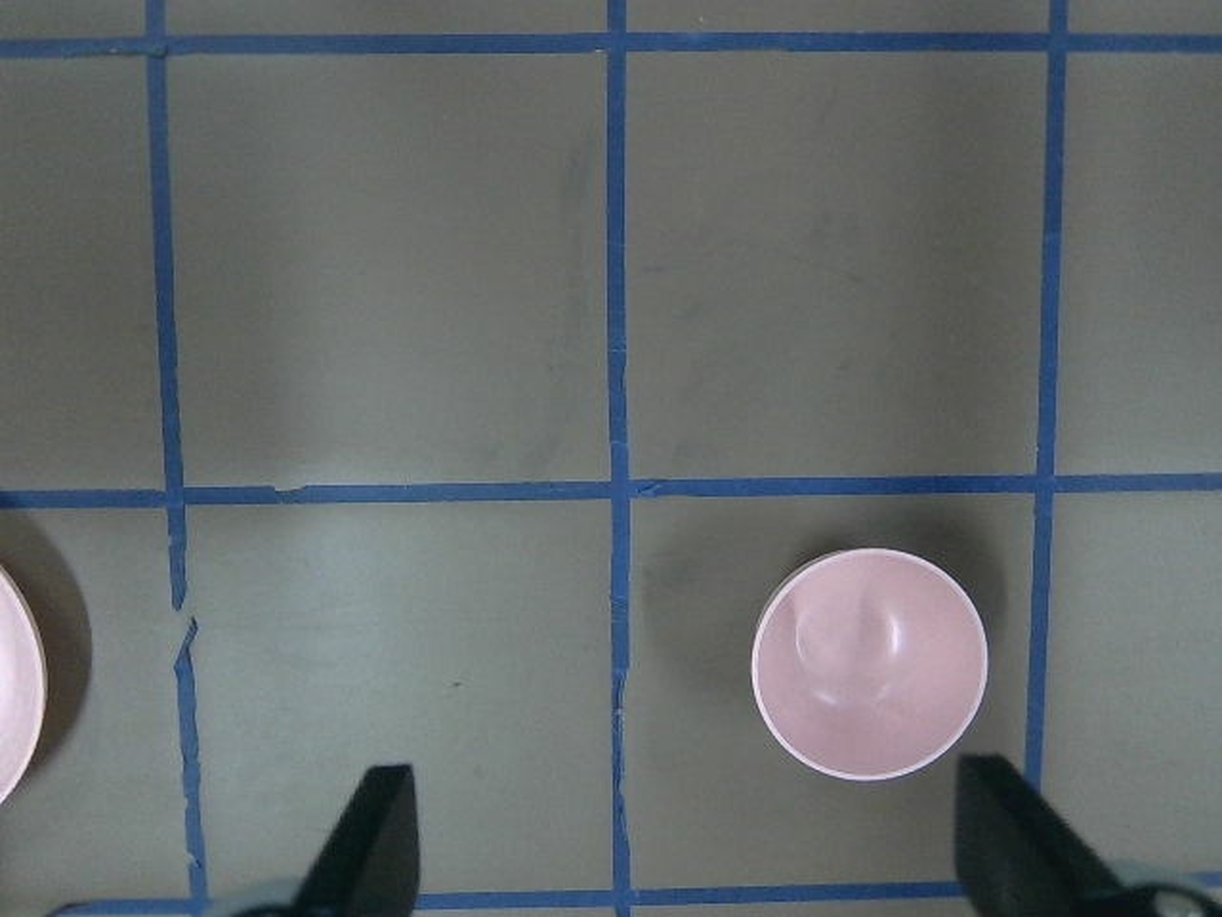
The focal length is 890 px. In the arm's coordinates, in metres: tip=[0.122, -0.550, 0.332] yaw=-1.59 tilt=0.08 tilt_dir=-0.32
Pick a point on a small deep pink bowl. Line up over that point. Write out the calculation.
Small deep pink bowl: pixel (871, 650)
Spot straight below the gripper: (629, 547)
Offset right in the image ≈ 0.133 m
Offset up in the image ≈ -0.061 m
Image right, in the arm's axes = (cos(yaw), sin(yaw)) = (cos(-1.59), sin(-1.59)) = (-0.019, -1.000)
Image up, in the arm's axes = (-sin(yaw), cos(yaw)) = (1.000, -0.019)
Move = offset right × image right + offset up × image up = 0.133 × (-0.019, -1.000) + (-0.061) × (1.000, -0.019) = (-0.064, -0.132) m
Target = tip + move = (0.122, -0.550) + (-0.064, -0.132) = (0.058, -0.682) m
Distance to move = √((-0.064)² + (-0.132)²) = 0.147 m
Lined up already (within 0.02 m)? 0.147 ≥ 0.02, so no
